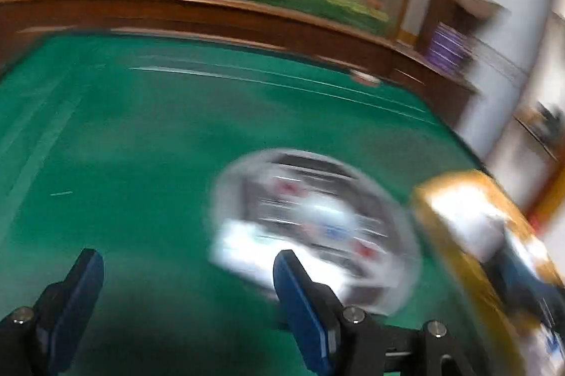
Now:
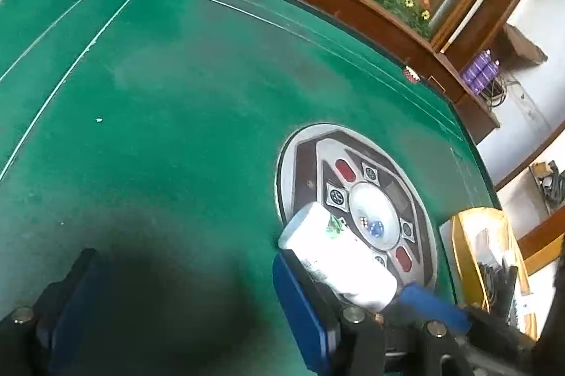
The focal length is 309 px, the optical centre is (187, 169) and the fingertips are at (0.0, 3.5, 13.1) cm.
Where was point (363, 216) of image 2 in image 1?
[315, 224]
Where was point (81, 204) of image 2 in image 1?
[58, 259]
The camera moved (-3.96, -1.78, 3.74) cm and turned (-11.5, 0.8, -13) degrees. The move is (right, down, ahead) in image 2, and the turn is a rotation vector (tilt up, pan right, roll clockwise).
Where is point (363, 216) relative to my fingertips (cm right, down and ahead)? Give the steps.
In image 1: (315, 224)
Lens distortion: too large to triangulate
Depth ≈ 21.8 cm
Right of the camera ≈ 14.1 cm
Down from the camera ≈ 3.7 cm
Offset = (right, down, depth) − fingertips = (14.1, 3.7, 21.8) − (0.0, 3.5, 13.1) = (14.1, 0.2, 8.7) cm
Between the fingers? no
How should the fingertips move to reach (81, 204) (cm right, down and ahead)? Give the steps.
In image 1: (58, 259)
Lens distortion: too large to triangulate
Depth ≈ 15.9 cm
Right of the camera ≈ -5.7 cm
Down from the camera ≈ 1.8 cm
Offset = (right, down, depth) − fingertips = (-5.7, 1.8, 15.9) − (0.0, 3.5, 13.1) = (-5.7, -1.7, 2.8) cm
Between the fingers? no
